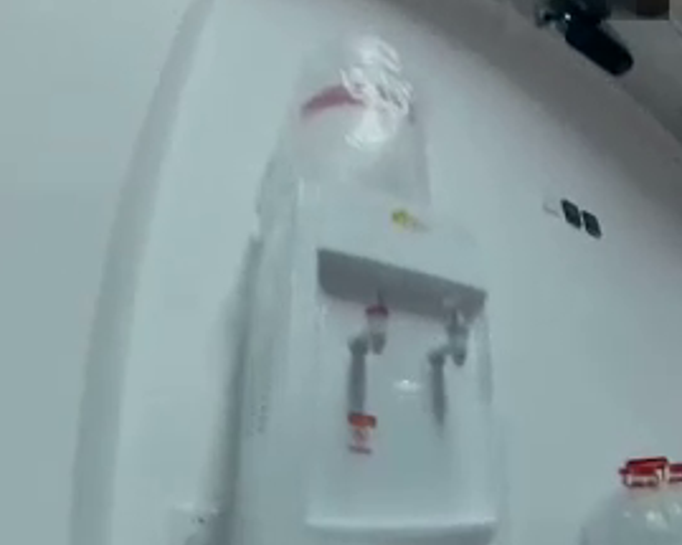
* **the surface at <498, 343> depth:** 37 in
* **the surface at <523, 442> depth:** 33 in
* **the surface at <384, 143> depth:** 25 in
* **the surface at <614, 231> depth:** 57 in
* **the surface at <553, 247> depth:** 48 in
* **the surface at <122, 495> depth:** 19 in
